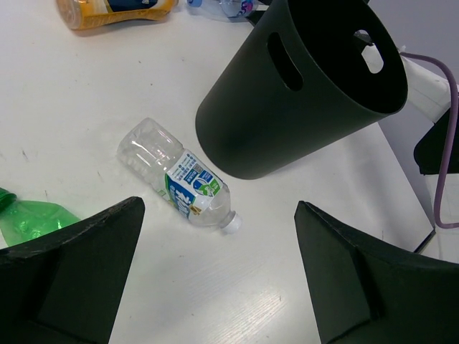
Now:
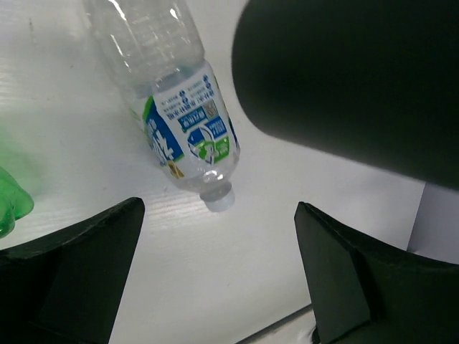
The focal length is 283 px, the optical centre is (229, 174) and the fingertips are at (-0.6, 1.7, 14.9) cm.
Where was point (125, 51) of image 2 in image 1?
[146, 158]
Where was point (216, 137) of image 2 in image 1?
[209, 181]
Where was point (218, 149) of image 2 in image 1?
[212, 187]
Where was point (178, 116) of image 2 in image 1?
[183, 177]
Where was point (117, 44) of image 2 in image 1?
[141, 156]
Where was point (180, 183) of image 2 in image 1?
[201, 221]
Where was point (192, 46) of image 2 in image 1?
[175, 143]
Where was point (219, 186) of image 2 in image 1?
[227, 214]
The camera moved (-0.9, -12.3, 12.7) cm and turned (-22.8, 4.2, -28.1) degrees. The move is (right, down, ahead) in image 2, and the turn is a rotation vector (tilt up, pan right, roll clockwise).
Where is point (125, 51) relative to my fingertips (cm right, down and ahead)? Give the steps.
Same point in image 1: (146, 158)
Lens distortion: small
With the camera's turn undone = (146, 158) rotated by (22.8, -4.2, 28.1) degrees = (161, -13)
Disparity in y = -13 - 51 = -64 px
Pixels from centre = -13 - 174 = -187 px
Depth = (focal length * move down - pixels from centre * move ahead) / disparity = (283 * (-12.3) - (-187) * 12.7) / (-64) = (-3480.9 - (-2374.9)) / (-64) = -1106 / (-64) = 17.3 cm
Right of the camera = (x - centre x) * depth / focal length = (125 - 229) * 17.3 / 283 = -6.4 cm
Down from the camera = (y - centre y) * depth / focal length = (51 - 174) * 17.3 / 283 = -7.5 cm
From the fingertips = (right, down, depth) - fingertips = (-6.4, -7.5, 17.3) - (-0.6, 1.7, 14.9) = (-5.8, -9.2, 2.4) cm
If I closed now, would that point be between the fingertips? no
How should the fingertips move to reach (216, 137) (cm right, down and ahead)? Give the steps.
Same point in image 1: (209, 181)
Lens distortion: small
With the camera's turn undone = (209, 181) rotated by (22.8, -4.2, 28.1) degrees = (214, 51)
Disparity in y = 51 - 137 = -86 px
Pixels from centre = 51 - 174 = -123 px
Depth = (focal length * move down - pixels from centre * move ahead) / disparity = (283 * (-12.3) - (-123) * 12.7) / (-86) = (-3480.9 - (-1562.1)) / (-86) = -1918.8 / (-86) = 22.3 cm
Right of the camera = (x - centre x) * depth / focal length = (216 - 229) * 22.3 / 283 = -1.0 cm
Down from the camera = (y - centre y) * depth / focal length = (137 - 174) * 22.3 / 283 = -2.9 cm
From the fingertips = (right, down, depth) - fingertips = (-1.0, -2.9, 22.3) - (-0.6, 1.7, 14.9) = (-0.4, -4.6, 7.4) cm
If I closed now, would that point be between the fingertips? no
